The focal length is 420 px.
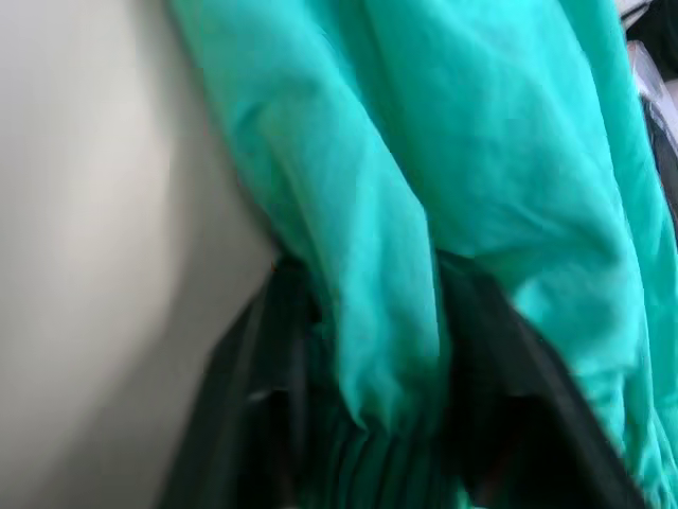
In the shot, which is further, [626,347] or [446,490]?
[626,347]

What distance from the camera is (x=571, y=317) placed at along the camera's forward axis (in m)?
0.085

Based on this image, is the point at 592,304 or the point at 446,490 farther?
the point at 592,304

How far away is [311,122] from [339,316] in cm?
3.3

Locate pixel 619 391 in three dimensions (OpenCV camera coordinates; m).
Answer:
(0.060, 0.030, 0.089)

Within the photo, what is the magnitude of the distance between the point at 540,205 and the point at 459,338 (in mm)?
36

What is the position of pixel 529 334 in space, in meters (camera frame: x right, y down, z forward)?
(0.029, 0.013, 0.064)

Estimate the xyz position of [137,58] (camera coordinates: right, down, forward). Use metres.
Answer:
(-0.039, -0.037, 0.078)

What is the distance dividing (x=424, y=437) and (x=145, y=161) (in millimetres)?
69

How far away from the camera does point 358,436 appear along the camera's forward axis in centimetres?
6.7

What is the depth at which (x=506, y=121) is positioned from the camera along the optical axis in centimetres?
8.2

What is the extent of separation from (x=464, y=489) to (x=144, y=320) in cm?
6.0

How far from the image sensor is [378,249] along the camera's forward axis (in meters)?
0.069

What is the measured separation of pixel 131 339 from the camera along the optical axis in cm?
7.4

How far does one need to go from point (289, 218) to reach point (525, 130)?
5.0cm

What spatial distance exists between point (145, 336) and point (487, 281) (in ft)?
0.200

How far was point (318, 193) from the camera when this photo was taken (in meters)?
0.067

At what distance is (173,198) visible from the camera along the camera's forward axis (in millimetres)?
81

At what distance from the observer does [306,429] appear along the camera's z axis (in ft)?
0.213

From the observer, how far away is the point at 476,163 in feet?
0.263
